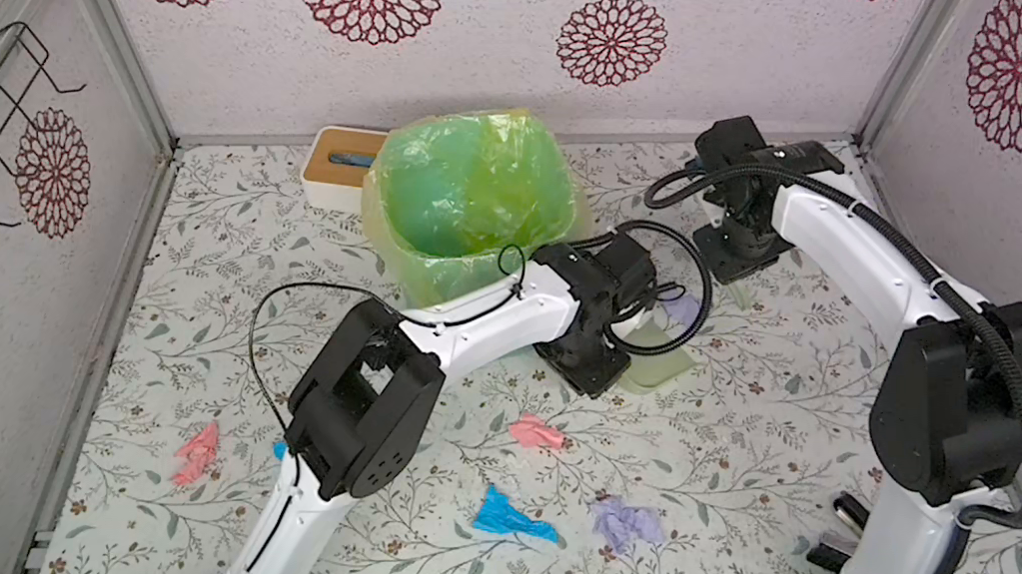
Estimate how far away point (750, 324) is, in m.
1.024
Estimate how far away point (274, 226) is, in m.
1.124
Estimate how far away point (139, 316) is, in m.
1.024
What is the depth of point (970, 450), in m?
0.505
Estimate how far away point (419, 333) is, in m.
0.568
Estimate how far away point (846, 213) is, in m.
0.602
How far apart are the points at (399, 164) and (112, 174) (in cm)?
53.6
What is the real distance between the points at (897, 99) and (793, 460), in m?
0.630
